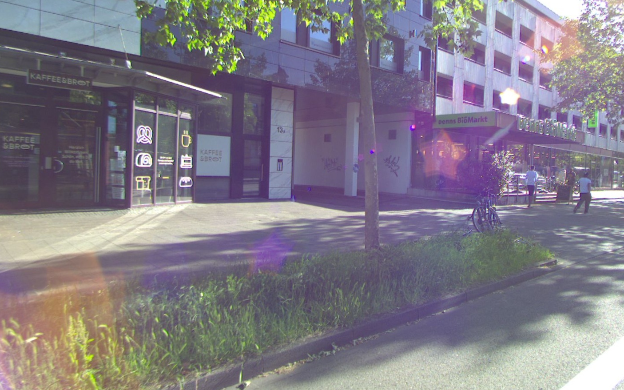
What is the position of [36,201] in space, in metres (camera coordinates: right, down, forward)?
(-6.69, 0.14, 10.94)

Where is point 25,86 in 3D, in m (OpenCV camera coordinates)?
(-6.89, -2.52, 10.70)

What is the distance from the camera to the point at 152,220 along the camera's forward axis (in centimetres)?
1050

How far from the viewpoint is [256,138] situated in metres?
16.9

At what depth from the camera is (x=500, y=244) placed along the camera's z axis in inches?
275

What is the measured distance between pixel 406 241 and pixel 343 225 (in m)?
2.49

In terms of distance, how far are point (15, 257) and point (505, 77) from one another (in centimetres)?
3225

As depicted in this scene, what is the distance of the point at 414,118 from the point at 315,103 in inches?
304

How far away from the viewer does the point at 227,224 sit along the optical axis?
34.0ft

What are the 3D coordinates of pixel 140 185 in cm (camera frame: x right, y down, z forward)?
(-465, -25, 1210)

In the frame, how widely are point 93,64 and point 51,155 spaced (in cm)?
421

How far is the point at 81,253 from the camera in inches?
270

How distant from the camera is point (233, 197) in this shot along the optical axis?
52.0 ft

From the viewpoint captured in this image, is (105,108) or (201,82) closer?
(105,108)

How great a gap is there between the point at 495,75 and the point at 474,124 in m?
12.4

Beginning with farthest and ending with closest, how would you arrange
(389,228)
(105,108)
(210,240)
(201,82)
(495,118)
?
(495,118) → (201,82) → (105,108) → (389,228) → (210,240)

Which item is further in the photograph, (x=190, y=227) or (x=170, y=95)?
(x=170, y=95)

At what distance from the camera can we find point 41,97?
1082cm

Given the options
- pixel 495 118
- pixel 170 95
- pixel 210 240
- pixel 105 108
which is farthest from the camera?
pixel 495 118

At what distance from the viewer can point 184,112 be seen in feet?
43.5

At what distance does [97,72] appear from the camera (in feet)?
35.4

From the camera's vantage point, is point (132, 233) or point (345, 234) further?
point (345, 234)

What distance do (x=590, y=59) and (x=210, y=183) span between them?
18.3 meters
